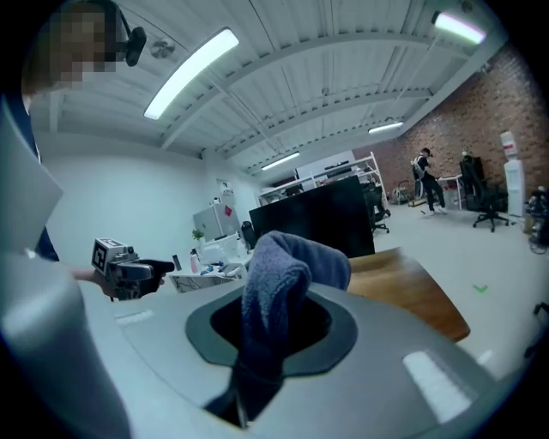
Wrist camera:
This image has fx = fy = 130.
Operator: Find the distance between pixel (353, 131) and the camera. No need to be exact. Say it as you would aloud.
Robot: three hundred thirty-two centimetres
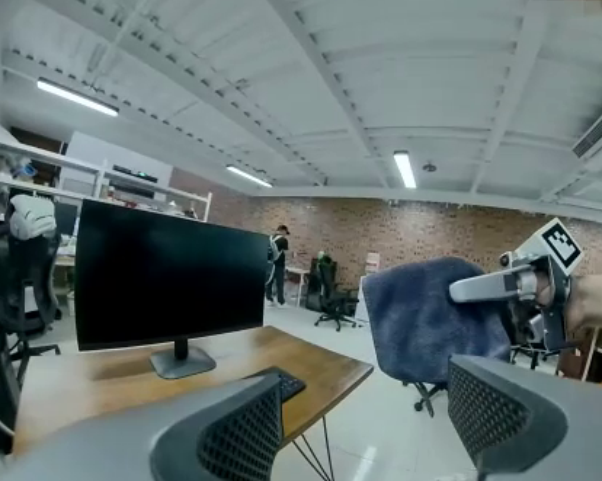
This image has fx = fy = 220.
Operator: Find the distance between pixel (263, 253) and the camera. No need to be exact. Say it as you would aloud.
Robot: eighty-seven centimetres
